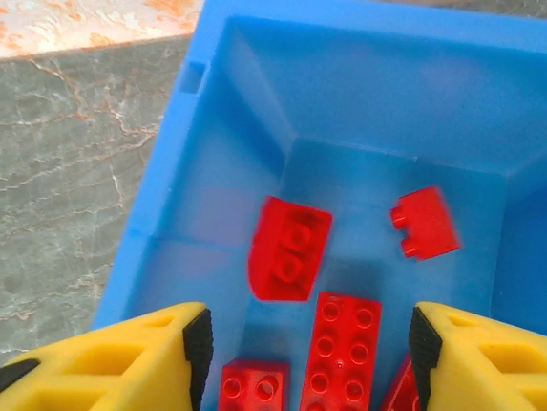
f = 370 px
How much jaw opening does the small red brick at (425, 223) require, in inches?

0.9 inches

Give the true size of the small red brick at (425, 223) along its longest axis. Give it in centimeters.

3.3 centimeters

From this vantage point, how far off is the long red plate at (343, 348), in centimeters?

17.6 centimeters

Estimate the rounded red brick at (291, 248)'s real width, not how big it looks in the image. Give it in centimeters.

3.6 centimeters

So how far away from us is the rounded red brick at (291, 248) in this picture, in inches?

7.3 inches

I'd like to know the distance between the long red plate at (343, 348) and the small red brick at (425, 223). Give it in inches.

2.8 inches

